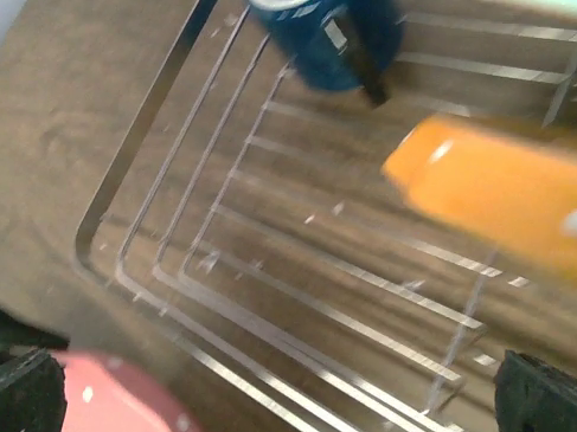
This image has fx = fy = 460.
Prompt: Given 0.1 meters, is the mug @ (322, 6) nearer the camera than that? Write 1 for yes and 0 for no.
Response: 0

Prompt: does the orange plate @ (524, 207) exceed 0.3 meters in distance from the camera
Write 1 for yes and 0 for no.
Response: 0

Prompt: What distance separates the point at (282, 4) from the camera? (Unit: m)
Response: 0.264 meters.

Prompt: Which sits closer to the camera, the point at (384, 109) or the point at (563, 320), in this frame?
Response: The point at (563, 320).

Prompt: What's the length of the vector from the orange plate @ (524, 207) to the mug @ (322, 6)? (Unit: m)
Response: 0.186 meters.

